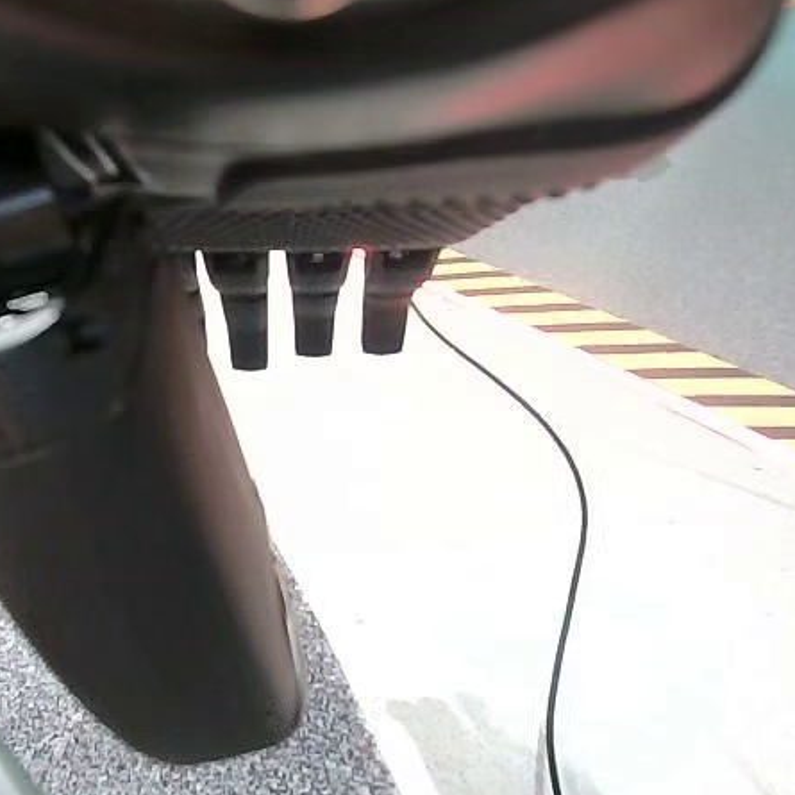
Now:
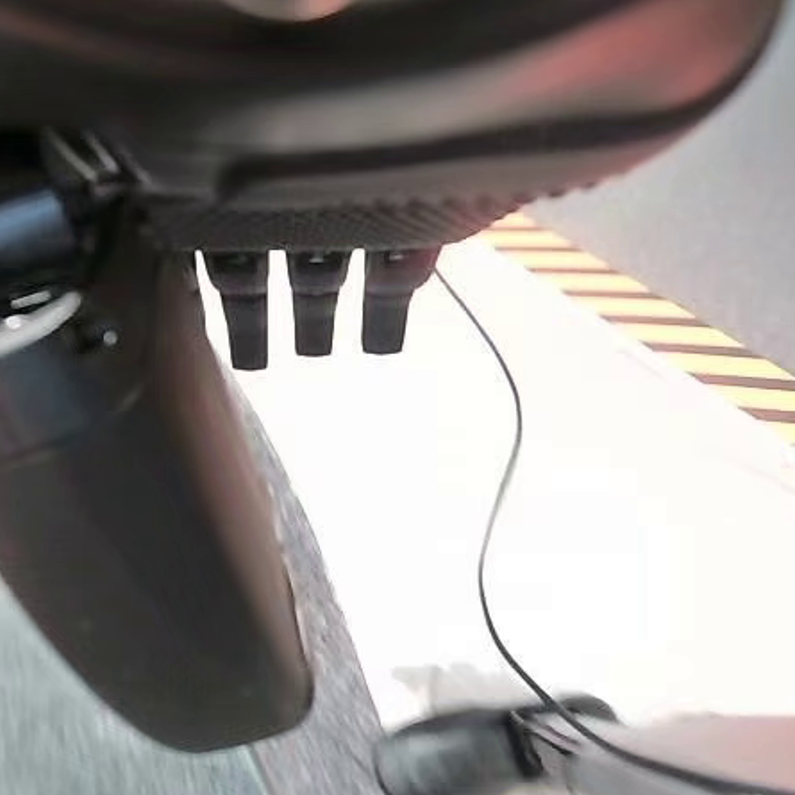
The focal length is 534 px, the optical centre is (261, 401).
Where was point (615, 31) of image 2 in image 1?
on the gripper
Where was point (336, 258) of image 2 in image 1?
on the gripper
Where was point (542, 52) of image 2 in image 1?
on the gripper
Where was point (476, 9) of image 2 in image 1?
on the gripper
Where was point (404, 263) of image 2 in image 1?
on the gripper
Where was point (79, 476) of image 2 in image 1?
on the gripper
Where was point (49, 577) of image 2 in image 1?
on the gripper
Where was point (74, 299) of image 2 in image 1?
moved
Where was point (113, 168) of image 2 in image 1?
on the gripper
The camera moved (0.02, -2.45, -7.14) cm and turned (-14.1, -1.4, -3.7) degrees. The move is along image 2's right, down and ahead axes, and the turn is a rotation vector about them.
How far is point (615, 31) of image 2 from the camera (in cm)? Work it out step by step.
Same point in image 1: it moves with the camera, so can't triangulate
Estimated depth ≈ 4.7 cm
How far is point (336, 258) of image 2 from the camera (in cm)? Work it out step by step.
Same point in image 1: it moves with the camera, so can't triangulate
Estimated depth ≈ 12.0 cm
